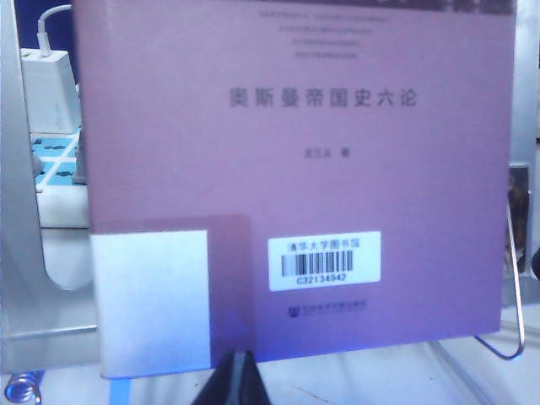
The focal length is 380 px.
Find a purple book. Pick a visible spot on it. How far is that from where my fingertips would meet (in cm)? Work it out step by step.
Where the fingertips would meet: at (239, 357), depth ≈ 9.5 cm
Purple book: at (294, 168), depth ≈ 12.7 cm
Forward = object depth - fingertip depth = 12.7 - 9.5 = 3.2 cm
Right of the fingertips ≈ 1.5 cm
Down from the fingertips ≈ -5.0 cm
Total distance = √(forward² + right² + down²) = √(3.2² + 1.5² + (-5.0)²) = 6.1 cm
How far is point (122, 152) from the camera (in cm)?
11.7
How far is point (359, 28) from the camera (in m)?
0.123
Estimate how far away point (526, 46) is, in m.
0.187
